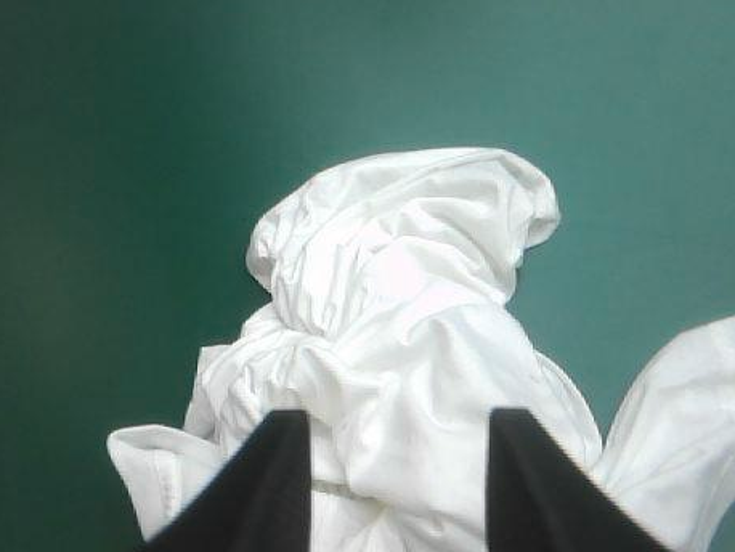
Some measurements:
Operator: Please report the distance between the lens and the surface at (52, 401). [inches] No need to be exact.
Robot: Approximately 18 inches
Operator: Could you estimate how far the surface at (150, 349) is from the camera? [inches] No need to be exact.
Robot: Approximately 18 inches
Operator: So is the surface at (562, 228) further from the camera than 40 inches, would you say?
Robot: No
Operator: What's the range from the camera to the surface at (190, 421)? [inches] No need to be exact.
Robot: Approximately 17 inches
